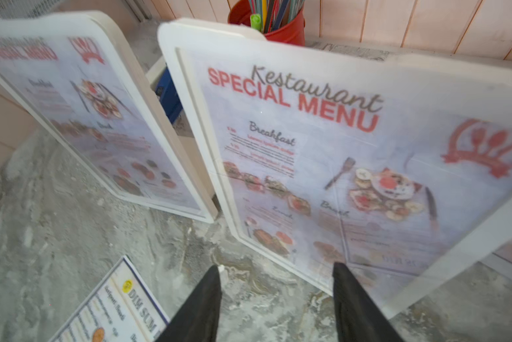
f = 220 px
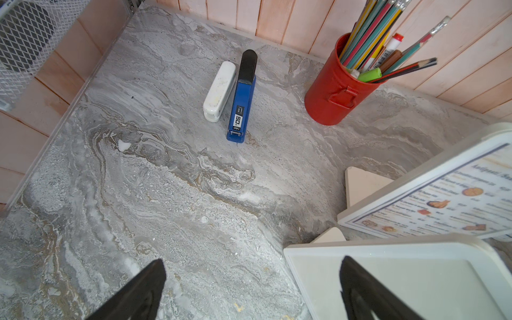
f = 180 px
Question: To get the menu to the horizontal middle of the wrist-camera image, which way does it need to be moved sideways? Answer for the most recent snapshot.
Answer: left

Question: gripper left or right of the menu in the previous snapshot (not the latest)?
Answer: right

